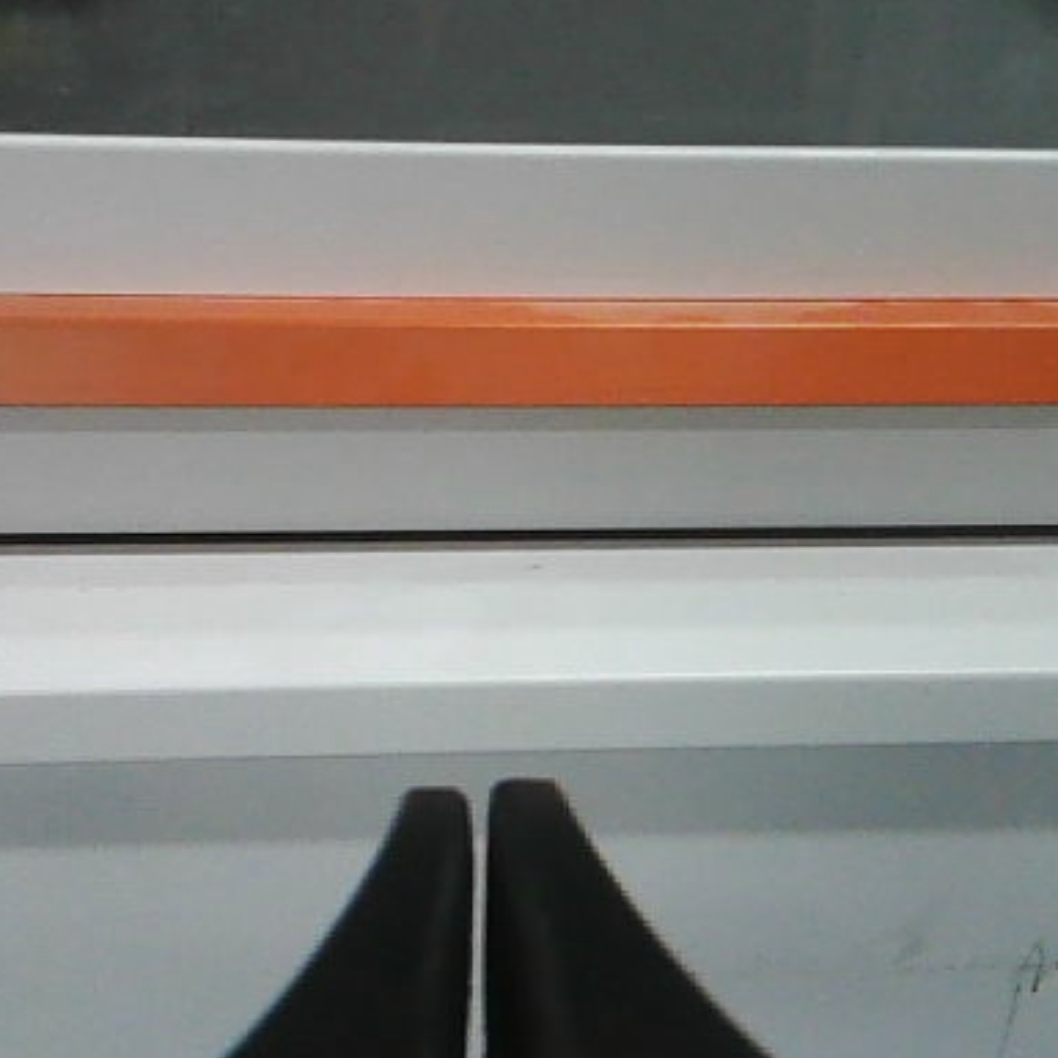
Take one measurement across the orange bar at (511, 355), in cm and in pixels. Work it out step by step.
Actual size ≈ 2.6 cm
Edge pixels: (511, 300), (511, 405)
Size in the image = 405 - 300 = 105 px
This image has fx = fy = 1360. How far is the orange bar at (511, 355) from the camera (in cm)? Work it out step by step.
Distance = focal length · actual size / size in the image = 1360 · 2.6 / 105 = 33.7 cm
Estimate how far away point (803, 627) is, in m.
0.329
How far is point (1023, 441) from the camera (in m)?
0.359
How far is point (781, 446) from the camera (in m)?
0.355
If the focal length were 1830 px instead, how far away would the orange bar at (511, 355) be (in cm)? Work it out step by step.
Distance = focal length · actual size / size in the image = 1830 · 2.6 / 105 = 45.3 cm
